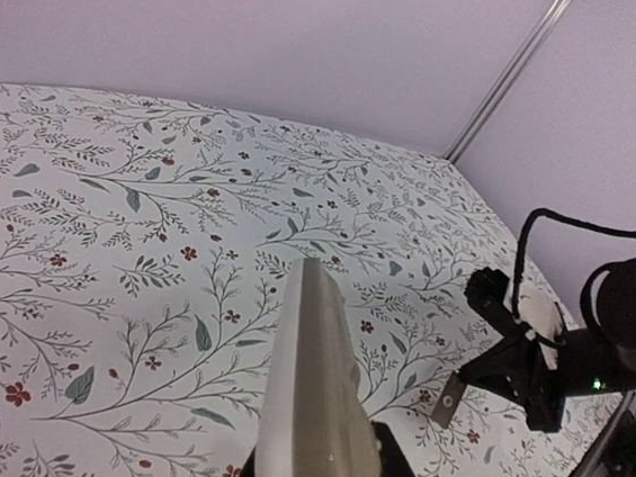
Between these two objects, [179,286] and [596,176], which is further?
[596,176]

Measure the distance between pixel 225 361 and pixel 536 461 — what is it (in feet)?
1.235

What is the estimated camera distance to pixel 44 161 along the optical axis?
34.9 cm

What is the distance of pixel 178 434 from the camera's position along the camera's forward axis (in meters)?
0.237

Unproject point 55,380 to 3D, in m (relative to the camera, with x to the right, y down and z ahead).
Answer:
(-0.188, 0.101, 0.218)

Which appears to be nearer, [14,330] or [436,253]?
[14,330]

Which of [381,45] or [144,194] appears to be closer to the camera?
[144,194]

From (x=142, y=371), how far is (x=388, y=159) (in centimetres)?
62.5

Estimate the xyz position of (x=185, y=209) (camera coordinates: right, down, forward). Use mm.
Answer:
(-144, -31, 401)

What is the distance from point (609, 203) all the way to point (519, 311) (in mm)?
636

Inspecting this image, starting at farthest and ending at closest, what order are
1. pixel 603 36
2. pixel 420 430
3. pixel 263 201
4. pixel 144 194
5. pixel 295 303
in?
pixel 603 36
pixel 263 201
pixel 144 194
pixel 420 430
pixel 295 303

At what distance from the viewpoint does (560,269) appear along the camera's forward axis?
742 mm

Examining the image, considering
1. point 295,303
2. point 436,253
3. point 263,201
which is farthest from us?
point 436,253

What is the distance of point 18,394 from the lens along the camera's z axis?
196 millimetres

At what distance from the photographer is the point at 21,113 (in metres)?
0.381

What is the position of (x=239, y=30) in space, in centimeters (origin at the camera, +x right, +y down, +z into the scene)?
(-12.3, -32.4, 53.2)

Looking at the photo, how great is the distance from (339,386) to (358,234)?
1.461 ft

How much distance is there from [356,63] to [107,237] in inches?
21.23

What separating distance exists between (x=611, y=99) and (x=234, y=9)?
0.775 meters

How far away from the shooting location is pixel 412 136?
873 millimetres

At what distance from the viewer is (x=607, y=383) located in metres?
0.218

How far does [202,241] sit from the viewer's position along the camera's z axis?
38.1cm

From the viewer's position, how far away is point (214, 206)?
1.399ft
